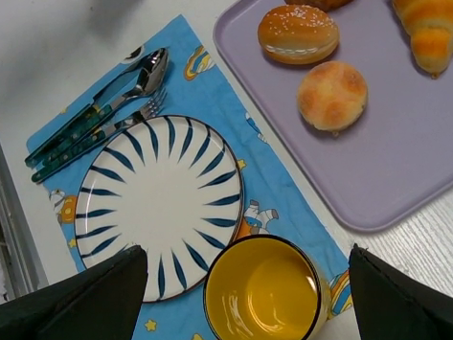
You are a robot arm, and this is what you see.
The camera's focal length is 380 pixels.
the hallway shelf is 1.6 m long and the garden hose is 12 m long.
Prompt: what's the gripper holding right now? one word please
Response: nothing

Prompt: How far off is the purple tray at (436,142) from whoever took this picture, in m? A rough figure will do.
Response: 0.34

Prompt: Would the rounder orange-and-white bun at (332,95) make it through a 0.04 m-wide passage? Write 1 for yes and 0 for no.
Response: 0

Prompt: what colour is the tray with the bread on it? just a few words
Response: light purple

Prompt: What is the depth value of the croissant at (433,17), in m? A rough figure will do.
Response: 0.33

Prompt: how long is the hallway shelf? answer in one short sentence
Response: the hallway shelf is 1.6 m long.

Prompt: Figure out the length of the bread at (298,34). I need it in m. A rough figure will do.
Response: 0.08

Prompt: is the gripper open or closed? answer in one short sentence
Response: the gripper is open.

